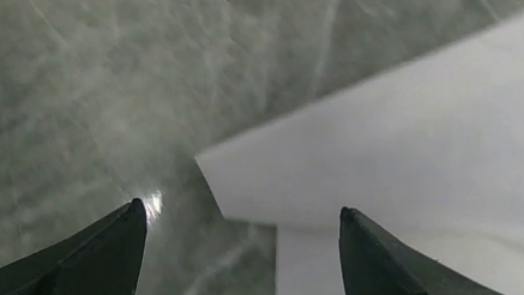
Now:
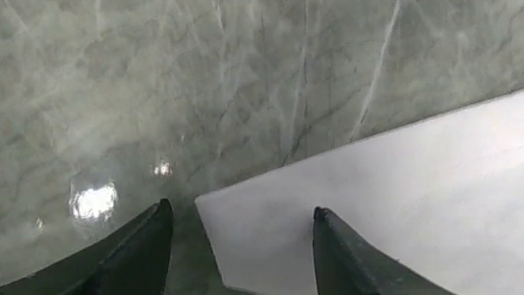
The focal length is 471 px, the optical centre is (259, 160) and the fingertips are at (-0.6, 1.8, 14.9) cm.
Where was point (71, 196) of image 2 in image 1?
[107, 160]
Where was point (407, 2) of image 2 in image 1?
out of view
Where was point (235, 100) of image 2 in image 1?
[219, 78]
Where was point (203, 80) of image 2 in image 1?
[194, 67]
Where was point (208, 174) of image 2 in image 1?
[205, 136]
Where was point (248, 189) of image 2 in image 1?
[233, 146]
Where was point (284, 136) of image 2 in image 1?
[258, 101]
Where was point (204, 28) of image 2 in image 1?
[191, 28]
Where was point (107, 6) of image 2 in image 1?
[120, 21]
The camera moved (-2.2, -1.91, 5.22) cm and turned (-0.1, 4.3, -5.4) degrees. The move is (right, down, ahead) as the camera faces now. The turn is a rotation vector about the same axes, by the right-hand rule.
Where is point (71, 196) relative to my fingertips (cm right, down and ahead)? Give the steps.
In image 1: (107, 160)
Lens distortion: small
Without the rotation = (107, 160) rotated by (0.1, -4.3, 5.4) degrees = (68, 143)
Shift in y = 143 - 196 = -53 px
Pixels from centre = 143 - 160 = -17 px
Depth = (focal length · move down - pixels from centre · move ahead) / shift = (471 · (-1.91) - (-17) · 5.22) / (-53) = (-899.61 - (-88.74)) / (-53) = -810.87 / (-53) = 15.3 cm
Right of the camera = (x - centre x) · depth / focal length = (71 - 259) · 15.3 / 471 = -6.1 cm
Down from the camera = (y - centre y) · depth / focal length = (196 - 160) · 15.3 / 471 = 1.2 cm
From the fingertips = (right, down, depth) - fingertips = (-6.1, 1.2, 15.3) - (-0.6, 1.8, 14.9) = (-5.5, -0.6, 0.4) cm
Between the fingers? no
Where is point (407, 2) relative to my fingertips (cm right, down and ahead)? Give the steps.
In image 1: out of view, so can't triangulate
Estimated depth ≈ 16.1 cm
Right of the camera = (x - centre x) · depth / focal length = (407 - 259) · 16.1 / 471 = 5.1 cm
Down from the camera = (y - centre y) · depth / focal length = (2 - 160) · 16.1 / 471 = -5.4 cm
From the fingertips = (right, down, depth) - fingertips = (5.1, -5.4, 16.1) - (-0.6, 1.8, 14.9) = (5.7, -7.2, 1.2) cm
Between the fingers? no
